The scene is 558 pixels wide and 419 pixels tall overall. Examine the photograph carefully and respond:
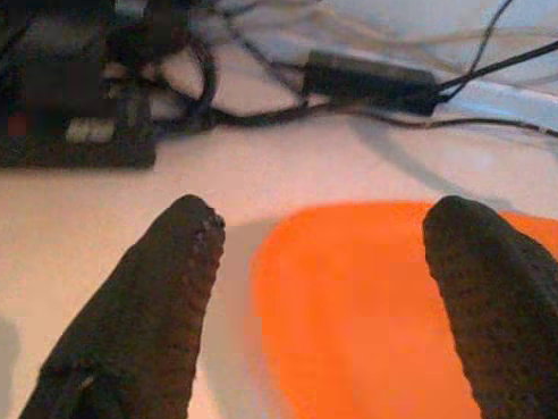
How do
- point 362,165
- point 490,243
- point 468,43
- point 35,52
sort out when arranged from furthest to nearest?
point 468,43 > point 362,165 > point 35,52 > point 490,243

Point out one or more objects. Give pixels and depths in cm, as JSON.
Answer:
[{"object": "power strip", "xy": [32, 122], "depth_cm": 25.9}]

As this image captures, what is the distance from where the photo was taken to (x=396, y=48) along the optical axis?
1.514 feet

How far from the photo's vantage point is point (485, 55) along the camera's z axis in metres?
0.438

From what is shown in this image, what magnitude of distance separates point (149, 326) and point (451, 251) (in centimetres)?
5.8

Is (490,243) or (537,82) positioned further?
(537,82)

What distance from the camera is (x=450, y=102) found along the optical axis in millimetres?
466

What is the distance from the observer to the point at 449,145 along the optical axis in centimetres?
40.6

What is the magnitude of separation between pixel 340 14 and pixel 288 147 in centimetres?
20.1

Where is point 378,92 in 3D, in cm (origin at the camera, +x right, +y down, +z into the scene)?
(9.5, -11.2, 43.8)

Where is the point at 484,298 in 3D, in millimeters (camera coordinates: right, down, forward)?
(34, 15, 76)

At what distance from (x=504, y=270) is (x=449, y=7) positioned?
43.7cm

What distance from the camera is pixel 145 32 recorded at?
15.95 inches

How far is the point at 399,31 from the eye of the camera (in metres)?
0.460

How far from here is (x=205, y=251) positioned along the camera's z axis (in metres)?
0.087

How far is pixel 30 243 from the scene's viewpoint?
8.70 inches

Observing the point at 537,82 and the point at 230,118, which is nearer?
the point at 230,118

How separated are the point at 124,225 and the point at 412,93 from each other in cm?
30.9
